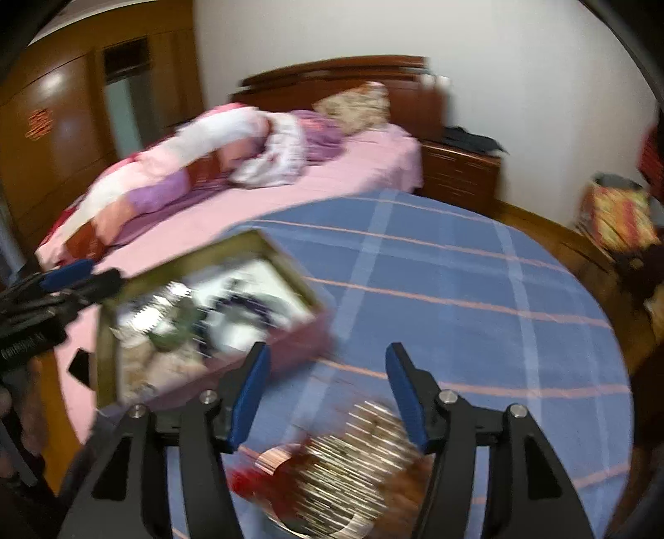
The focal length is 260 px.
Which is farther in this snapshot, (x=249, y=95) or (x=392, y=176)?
(x=249, y=95)

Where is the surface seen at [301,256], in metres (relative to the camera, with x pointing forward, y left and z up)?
(0.297, 0.026, 0.031)

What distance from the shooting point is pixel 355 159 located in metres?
1.070

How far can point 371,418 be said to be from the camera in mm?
138

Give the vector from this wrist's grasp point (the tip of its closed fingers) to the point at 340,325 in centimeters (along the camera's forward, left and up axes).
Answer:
(9.5, -1.4, -0.1)

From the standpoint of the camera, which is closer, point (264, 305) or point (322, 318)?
point (322, 318)

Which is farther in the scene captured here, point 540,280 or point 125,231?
point 125,231

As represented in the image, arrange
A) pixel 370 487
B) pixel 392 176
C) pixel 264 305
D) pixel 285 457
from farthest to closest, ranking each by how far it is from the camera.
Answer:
pixel 392 176, pixel 264 305, pixel 285 457, pixel 370 487

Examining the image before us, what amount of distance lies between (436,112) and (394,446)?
5.662 ft

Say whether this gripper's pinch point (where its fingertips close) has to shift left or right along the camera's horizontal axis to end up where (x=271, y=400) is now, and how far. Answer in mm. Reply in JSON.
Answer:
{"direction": "left", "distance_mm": 41}

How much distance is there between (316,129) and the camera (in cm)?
101.0

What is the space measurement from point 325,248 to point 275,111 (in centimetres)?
209.1

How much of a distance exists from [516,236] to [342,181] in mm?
686

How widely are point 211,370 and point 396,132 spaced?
1.651m

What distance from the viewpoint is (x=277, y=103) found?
1.743m

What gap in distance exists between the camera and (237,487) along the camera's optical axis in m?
0.110

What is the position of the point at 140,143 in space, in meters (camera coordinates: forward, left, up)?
(2.357, 2.463, 1.877)

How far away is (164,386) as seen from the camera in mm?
130

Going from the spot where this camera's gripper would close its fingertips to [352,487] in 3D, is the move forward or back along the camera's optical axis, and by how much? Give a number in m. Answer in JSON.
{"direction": "back", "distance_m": 0.026}

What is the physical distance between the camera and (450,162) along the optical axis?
4.130ft

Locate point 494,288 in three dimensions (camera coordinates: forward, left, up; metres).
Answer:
(0.232, -0.185, -0.006)

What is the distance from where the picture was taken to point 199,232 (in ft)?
2.167

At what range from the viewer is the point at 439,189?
1.398 metres

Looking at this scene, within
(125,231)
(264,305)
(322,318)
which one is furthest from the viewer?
(125,231)

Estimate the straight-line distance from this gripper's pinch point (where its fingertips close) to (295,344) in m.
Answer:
0.057

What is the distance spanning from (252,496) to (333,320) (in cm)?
16.2

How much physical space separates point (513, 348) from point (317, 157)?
1064 millimetres
